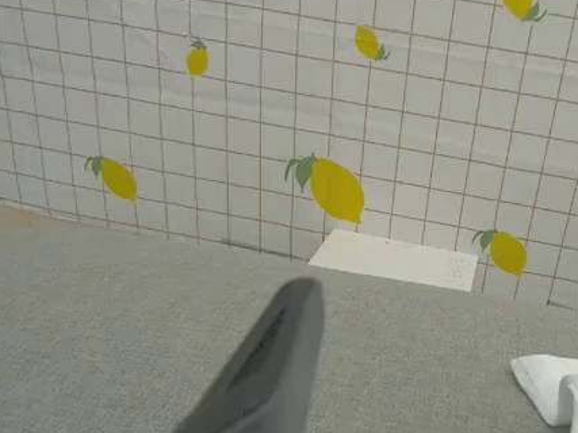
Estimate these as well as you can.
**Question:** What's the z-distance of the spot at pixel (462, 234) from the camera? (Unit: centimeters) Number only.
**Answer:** 91.4

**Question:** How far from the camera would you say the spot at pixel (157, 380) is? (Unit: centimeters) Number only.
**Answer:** 33.2

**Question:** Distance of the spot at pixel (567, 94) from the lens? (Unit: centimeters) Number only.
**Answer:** 79.1

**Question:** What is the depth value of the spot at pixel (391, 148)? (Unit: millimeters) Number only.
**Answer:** 900

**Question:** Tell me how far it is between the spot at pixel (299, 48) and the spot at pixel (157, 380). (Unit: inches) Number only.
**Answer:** 25.2

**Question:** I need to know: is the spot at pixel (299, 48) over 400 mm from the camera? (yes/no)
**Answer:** Yes.

